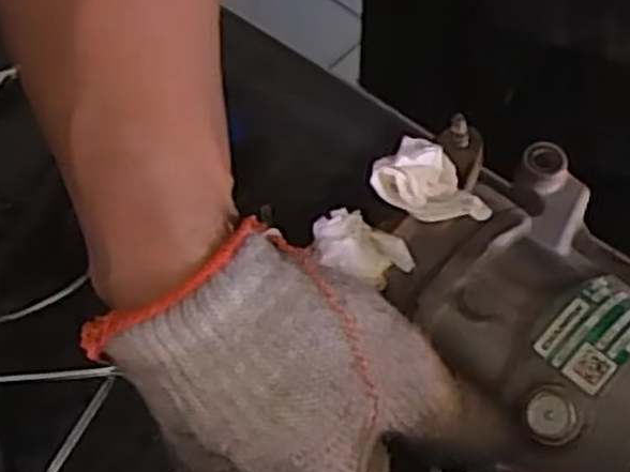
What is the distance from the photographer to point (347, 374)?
258 mm

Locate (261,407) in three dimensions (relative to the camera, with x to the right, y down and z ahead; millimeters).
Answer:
(-16, 51, 252)

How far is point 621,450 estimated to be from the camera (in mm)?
291

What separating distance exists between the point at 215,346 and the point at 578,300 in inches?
5.52

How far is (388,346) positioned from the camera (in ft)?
0.88

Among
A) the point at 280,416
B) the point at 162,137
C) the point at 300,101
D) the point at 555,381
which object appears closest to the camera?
the point at 280,416

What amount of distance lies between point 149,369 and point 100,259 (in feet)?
0.14

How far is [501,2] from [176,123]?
132 millimetres

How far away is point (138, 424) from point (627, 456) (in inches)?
9.79

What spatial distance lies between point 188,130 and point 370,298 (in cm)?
8.3

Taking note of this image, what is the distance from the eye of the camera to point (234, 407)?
255mm

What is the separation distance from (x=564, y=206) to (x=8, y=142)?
0.32m

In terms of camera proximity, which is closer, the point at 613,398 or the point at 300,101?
the point at 613,398

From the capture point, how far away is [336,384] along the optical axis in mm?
255

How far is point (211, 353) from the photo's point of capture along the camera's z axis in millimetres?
257

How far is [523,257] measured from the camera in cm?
34.5

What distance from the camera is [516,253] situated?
34.6cm

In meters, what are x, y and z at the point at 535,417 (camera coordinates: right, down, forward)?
(0.078, 0.065, 0.298)

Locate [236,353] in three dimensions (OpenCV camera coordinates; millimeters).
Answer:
(-24, 36, 256)

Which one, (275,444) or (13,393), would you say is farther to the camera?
(13,393)

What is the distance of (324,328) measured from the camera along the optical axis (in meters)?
0.26

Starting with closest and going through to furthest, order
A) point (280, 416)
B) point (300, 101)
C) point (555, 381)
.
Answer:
point (280, 416), point (555, 381), point (300, 101)

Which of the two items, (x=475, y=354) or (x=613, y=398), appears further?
(x=475, y=354)
